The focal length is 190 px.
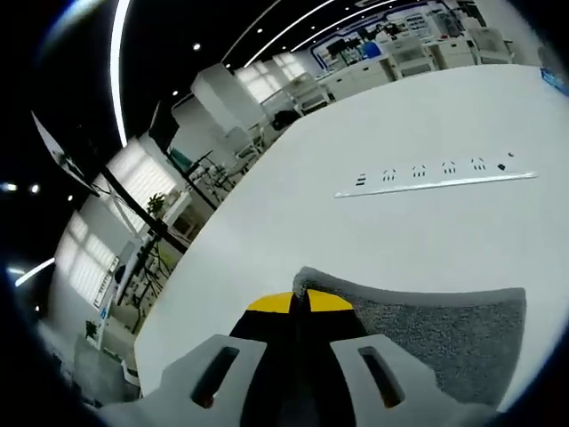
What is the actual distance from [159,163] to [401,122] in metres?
4.93

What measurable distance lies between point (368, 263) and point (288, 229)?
0.14 metres

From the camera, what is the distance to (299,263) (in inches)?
8.67

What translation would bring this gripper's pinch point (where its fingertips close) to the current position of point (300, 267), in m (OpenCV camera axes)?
(-0.005, 0.015, 0.087)

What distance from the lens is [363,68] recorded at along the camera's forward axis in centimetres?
172.7

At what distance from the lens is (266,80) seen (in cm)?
489.2

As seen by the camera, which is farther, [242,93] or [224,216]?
[242,93]

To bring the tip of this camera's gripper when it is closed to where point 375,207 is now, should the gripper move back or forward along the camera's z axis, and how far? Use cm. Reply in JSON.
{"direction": "forward", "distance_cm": 8.2}

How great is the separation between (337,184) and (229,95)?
14.265 ft

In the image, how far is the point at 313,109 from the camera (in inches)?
95.06

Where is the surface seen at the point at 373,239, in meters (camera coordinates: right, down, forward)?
(0.082, 0.033, 0.181)

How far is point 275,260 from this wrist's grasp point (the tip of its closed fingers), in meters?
0.13

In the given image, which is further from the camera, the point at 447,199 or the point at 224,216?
the point at 224,216

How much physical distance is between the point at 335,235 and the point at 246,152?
3117 mm

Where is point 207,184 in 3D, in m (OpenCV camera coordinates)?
(-1.021, -0.270, 2.033)

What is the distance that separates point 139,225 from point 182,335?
4.57 metres

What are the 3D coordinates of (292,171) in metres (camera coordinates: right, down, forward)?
(-0.006, -0.086, 0.438)

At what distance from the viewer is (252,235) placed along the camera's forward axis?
1.104 ft

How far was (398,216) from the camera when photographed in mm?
180

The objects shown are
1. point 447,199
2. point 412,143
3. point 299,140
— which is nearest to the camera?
point 447,199

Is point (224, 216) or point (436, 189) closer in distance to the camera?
point (436, 189)

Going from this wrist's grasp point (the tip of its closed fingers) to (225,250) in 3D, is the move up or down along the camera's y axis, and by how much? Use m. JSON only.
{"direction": "down", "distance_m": 0.032}

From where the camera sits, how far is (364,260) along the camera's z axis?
172mm

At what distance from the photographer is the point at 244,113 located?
3759 millimetres

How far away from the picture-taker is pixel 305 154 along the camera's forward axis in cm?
47.0

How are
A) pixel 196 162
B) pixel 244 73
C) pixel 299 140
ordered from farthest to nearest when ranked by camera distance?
pixel 244 73, pixel 196 162, pixel 299 140

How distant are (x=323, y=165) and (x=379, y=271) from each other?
0.848 ft
